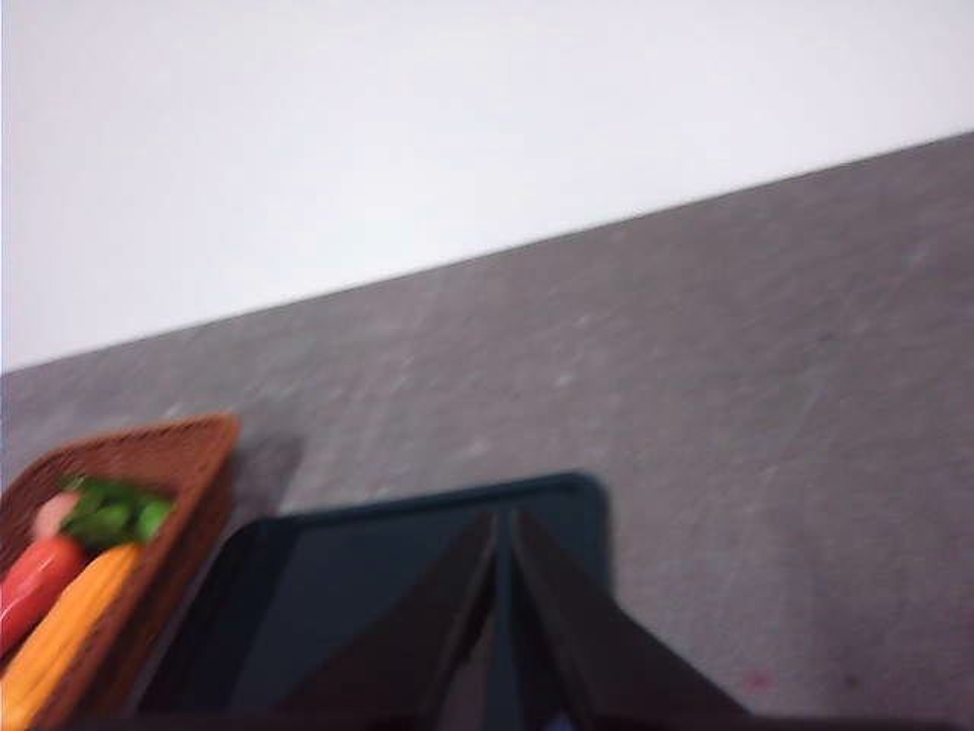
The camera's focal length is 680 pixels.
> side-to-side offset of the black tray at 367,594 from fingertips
Left 7.9 cm.
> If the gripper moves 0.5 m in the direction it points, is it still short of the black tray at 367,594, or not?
No.
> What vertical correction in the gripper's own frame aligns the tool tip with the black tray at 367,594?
Down 20.5 cm.
